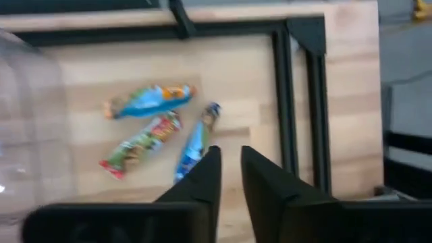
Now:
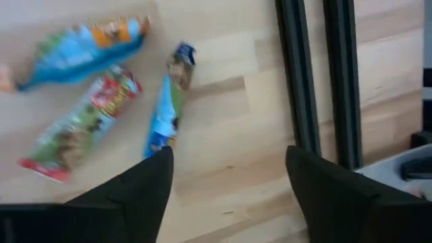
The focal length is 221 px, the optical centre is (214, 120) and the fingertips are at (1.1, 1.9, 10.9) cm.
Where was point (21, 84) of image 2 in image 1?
[118, 114]
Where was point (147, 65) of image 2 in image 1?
[188, 112]
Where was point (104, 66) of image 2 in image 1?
[163, 110]
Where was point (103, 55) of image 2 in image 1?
[164, 103]
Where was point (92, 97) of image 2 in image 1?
[152, 128]
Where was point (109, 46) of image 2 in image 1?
[169, 99]
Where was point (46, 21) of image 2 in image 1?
[134, 79]
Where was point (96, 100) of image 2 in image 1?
[154, 130]
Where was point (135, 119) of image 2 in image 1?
[174, 145]
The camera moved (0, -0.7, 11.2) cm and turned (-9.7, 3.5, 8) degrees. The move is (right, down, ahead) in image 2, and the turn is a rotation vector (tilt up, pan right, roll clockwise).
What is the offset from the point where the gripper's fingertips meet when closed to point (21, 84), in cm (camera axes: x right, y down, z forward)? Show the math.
Same point in image 1: (118, 114)
Lens distortion: small
Without the rotation = (118, 114) rotated by (9.7, -3.5, -8) degrees = (97, 91)
Parallax in x = 97 - 21 = 76 px
Pixels from centre = 97 - 214 = -117 px
Depth = (focal length * move right - pixels from centre * move ahead) / parallax = (221 * 0 - (-117) * 11.2) / 76 = (0 - (-1310.4)) / 76 = 1310.4 / 76 = 17.2 cm
Right of the camera: about -15.2 cm
Down from the camera: about -2.9 cm
From the fingertips = (right, down, depth) - fingertips = (-15.2, -2.9, 17.2) - (1.1, 1.9, 10.9) = (-16.3, -4.8, 6.3) cm
Between the fingers? no
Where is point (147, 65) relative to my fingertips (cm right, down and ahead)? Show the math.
Same point in image 1: (188, 112)
Lens distortion: small
Without the rotation = (188, 112) rotated by (9.7, -3.5, -8) degrees = (170, 79)
Parallax in x = 170 - 147 = 23 px
Pixels from centre = 170 - 214 = -44 px
Depth = (focal length * move right - pixels from centre * move ahead) / parallax = (221 * 0 - (-44) * 11.2) / 23 = (0 - (-492.8)) / 23 = 492.8 / 23 = 21.4 cm
Right of the camera = (x - centre x) * depth / focal length = (147 - 214) * 21.4 / 221 = -6.5 cm
Down from the camera = (y - centre y) * depth / focal length = (65 - 120) * 21.4 / 221 = -5.3 cm
From the fingertips = (right, down, depth) - fingertips = (-6.5, -5.3, 21.4) - (1.1, 1.9, 10.9) = (-7.6, -7.2, 10.5) cm
Between the fingers? no
